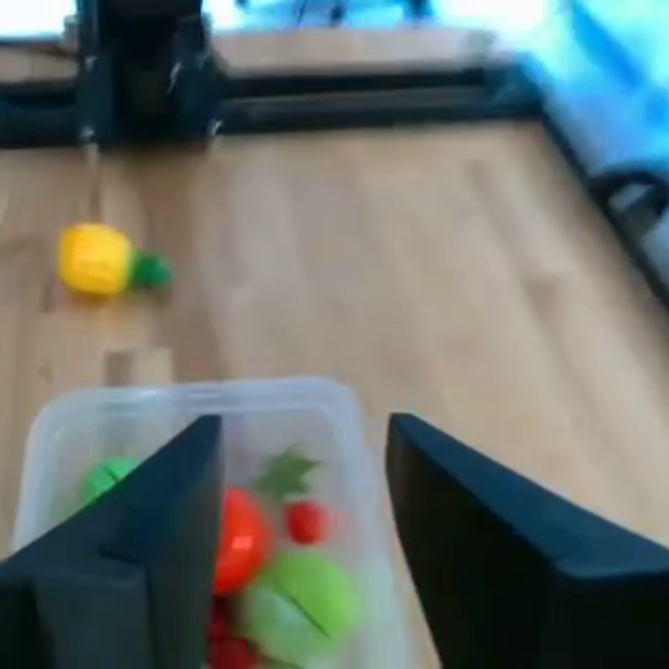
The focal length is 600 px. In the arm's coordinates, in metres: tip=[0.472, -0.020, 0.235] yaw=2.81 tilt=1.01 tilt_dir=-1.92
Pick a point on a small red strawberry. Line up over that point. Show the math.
Small red strawberry: pixel (309, 519)
Going straight down, the gripper lands at: (263, 652)
Error right in the picture ≈ 0.027 m
Error up in the picture ≈ 0.070 m
Picture right, in the arm's axes = (cos(yaw), sin(yaw)) = (cos(2.81), sin(2.81)) = (-0.946, 0.326)
Picture up, in the arm's axes = (-sin(yaw), cos(yaw)) = (-0.326, -0.946)
Move = error right × picture right + error up × picture up = 0.027 × (-0.946, 0.326) + 0.070 × (-0.326, -0.946) = (-0.048, -0.057) m
New position = tip + move = (0.472, -0.020) + (-0.048, -0.057) = (0.424, -0.077) m
Distance to move = √((-0.048)² + (-0.057)²) = 0.075 m
Lined up before moving (within 0.02 m)? 0.075 ≥ 0.02, so no
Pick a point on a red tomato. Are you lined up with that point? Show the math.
Red tomato: pixel (242, 550)
Going straight down, the gripper lands at: (263, 652)
Error right in the picture ≈ -0.011 m
Error up in the picture ≈ 0.042 m
Picture right, in the arm's axes = (cos(yaw), sin(yaw)) = (cos(2.81), sin(2.81)) = (-0.946, 0.326)
Picture up, in the arm's axes = (-sin(yaw), cos(yaw)) = (-0.326, -0.946)
Move = error right × picture right + error up × picture up = -0.011 × (-0.946, 0.326) + 0.042 × (-0.326, -0.946) = (-0.003, -0.043) m
New position = tip + move = (0.472, -0.020) + (-0.003, -0.043) = (0.469, -0.063) m
Distance to move = √((-0.003)² + (-0.043)²) = 0.043 m
Lined up (within 0.02 m)? 0.043 ≥ 0.02, so no
